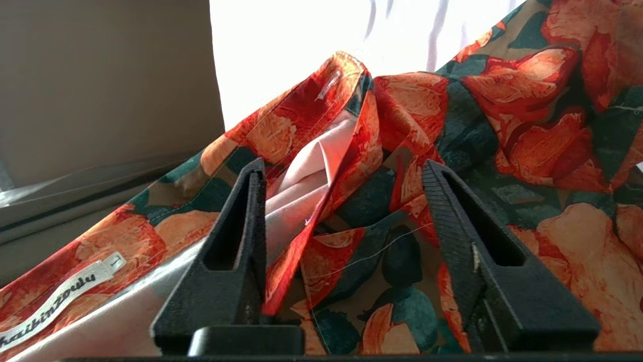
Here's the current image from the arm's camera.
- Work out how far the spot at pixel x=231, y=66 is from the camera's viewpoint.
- 59.2 cm.
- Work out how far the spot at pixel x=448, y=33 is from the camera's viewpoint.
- 30.4 cm.
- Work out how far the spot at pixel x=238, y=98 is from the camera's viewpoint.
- 60.3 cm.
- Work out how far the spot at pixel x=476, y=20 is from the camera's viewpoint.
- 28.5 cm.
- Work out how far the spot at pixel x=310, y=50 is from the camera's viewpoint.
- 45.2 cm.
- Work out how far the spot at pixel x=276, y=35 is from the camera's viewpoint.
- 49.3 cm.
